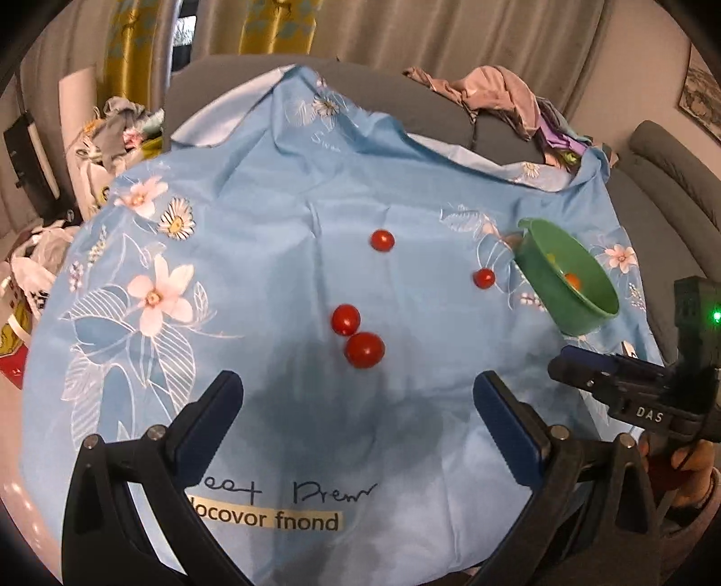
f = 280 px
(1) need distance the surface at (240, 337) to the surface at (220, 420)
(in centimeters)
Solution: Roughly 14cm.
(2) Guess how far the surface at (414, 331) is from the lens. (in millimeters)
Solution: Roughly 269mm.
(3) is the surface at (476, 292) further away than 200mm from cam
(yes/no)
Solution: Yes.
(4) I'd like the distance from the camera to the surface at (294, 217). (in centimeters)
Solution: Roughly 29cm.
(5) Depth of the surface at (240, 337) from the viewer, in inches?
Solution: Roughly 8in.
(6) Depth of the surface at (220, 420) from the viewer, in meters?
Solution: Roughly 0.08m.
